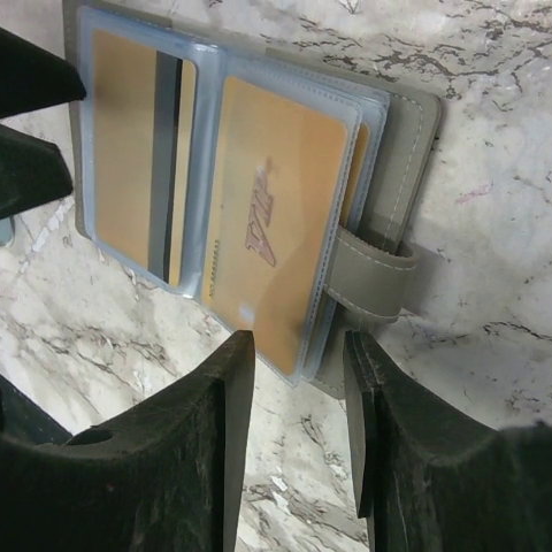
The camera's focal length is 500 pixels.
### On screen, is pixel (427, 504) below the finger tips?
yes

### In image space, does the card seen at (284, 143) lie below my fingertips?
no

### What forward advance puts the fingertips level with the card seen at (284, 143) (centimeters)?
~4.1 centimeters

